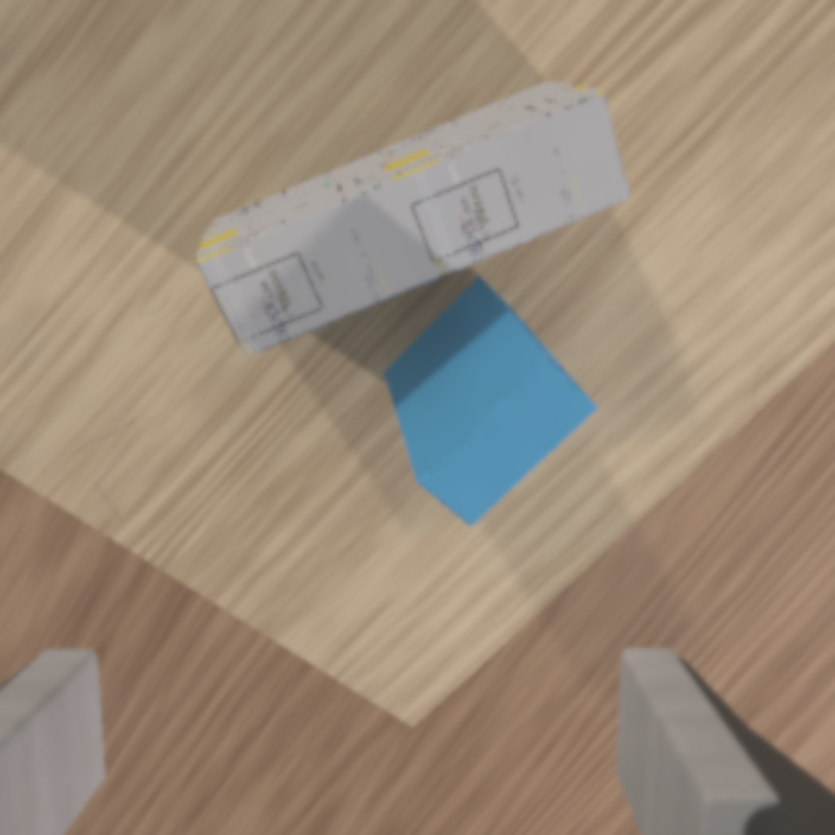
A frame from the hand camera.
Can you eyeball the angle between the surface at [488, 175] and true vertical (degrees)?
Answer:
90
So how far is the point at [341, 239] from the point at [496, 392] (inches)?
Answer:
2
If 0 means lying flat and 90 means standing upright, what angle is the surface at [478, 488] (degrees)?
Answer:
0
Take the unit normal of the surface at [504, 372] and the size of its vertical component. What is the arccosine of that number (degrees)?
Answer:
90
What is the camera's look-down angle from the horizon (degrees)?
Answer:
66
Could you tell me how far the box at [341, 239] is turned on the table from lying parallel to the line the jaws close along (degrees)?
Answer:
21
